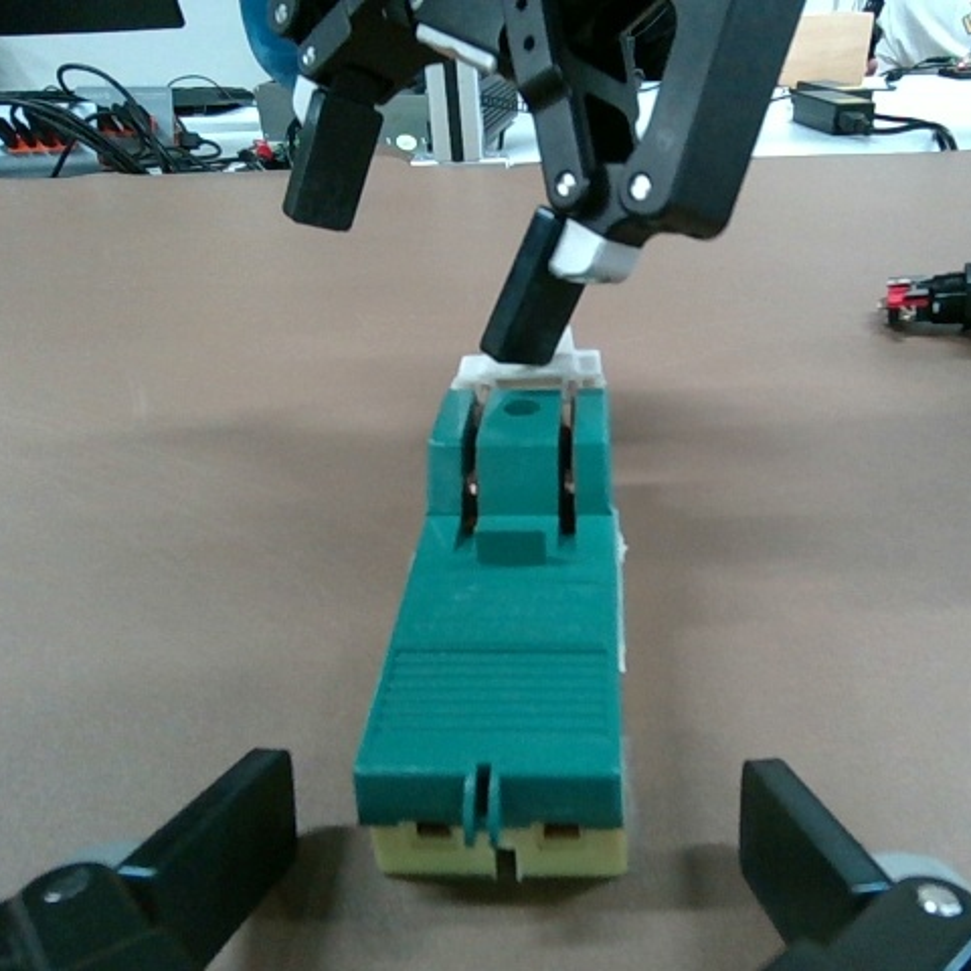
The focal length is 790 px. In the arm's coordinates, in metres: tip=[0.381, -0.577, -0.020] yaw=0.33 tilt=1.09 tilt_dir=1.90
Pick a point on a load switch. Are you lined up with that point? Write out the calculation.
Load switch: pixel (502, 668)
Spot straight below the gripper: (519, 790)
Error right in the image ≈ -0.001 m
Error up in the image ≈ -0.006 m (measured parallel to the ground, though from here the point appears above the landing spot)
Image right, in the arm's axes = (cos(yaw), sin(yaw)) = (cos(0.33), sin(0.33)) = (0.946, 0.324)
Image up, in the arm's axes = (-sin(yaw), cos(yaw)) = (-0.324, 0.946)
Move = error right × image right + error up × image up = -0.001 × (0.946, 0.324) + (-0.006) × (-0.324, 0.946) = (0.001, -0.006) m
New position = tip + move = (0.381, -0.577) + (0.001, -0.006) = (0.382, -0.583) m
Distance to move = √(0.001² + (-0.006)²) = 0.006 m
Lined up (within 0.02 m)? 0.006 < 0.02, so yes
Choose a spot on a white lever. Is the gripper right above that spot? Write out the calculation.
White lever: pixel (528, 369)
Spot straight below the gripper: (519, 790)
Error right in the image ≈ 0.002 m
Error up in the image ≈ 0.084 m
Image right, in the arm's axes = (cos(yaw), sin(yaw)) = (cos(0.33), sin(0.33)) = (0.946, 0.324)
Image up, in the arm's axes = (-sin(yaw), cos(yaw)) = (-0.324, 0.946)
Move = error right × image right + error up × image up = 0.002 × (0.946, 0.324) + 0.084 × (-0.324, 0.946) = (-0.025, 0.080) m
New position = tip + move = (0.381, -0.577) + (-0.025, 0.080) = (0.356, -0.497) m
Distance to move = √((-0.025)² + 0.080²) = 0.084 m
Lined up (within 0.02 m)? 0.084 ≥ 0.02, so no
